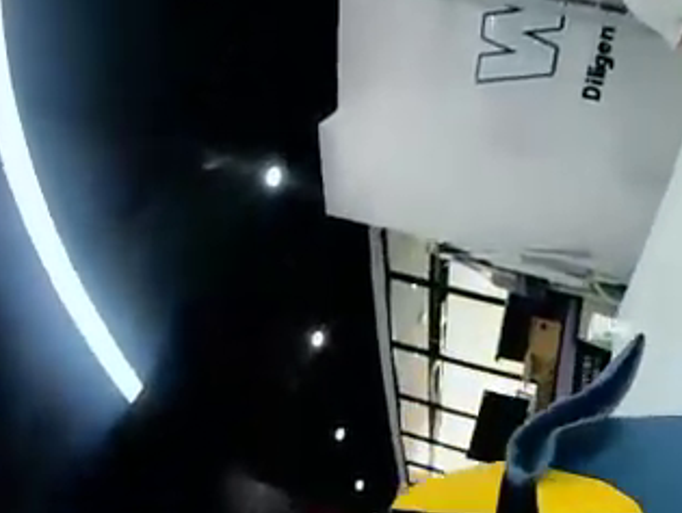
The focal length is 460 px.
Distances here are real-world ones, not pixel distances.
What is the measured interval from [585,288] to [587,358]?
0.423 meters

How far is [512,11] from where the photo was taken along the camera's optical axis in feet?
7.194

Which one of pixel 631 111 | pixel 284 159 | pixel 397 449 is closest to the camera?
pixel 631 111

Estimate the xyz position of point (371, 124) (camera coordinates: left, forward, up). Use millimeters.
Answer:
(-171, 2956, 868)

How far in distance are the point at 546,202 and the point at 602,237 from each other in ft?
1.399

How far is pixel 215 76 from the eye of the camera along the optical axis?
2573mm

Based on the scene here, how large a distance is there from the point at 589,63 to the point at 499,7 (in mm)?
622

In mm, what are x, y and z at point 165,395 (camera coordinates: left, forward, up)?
(1204, 2754, -859)

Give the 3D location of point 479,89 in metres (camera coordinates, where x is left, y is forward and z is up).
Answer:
(-0.784, 2.524, 1.009)

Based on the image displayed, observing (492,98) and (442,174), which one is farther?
(442,174)

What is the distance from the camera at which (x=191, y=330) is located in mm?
2903

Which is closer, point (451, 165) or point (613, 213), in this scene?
point (613, 213)

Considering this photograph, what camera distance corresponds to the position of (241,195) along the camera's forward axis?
3.042 meters

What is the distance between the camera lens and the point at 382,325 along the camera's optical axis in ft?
15.652

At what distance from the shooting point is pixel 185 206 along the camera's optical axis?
2.680 m

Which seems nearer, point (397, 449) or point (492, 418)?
point (492, 418)

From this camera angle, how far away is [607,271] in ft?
8.270

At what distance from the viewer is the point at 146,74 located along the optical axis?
2184mm

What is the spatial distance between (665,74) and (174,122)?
2.780 m

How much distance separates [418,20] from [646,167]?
1646 millimetres

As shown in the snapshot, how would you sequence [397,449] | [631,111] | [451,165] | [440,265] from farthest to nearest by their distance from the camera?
1. [397,449]
2. [440,265]
3. [451,165]
4. [631,111]

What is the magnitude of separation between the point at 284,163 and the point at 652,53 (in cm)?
248.5

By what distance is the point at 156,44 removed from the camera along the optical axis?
216.3 centimetres
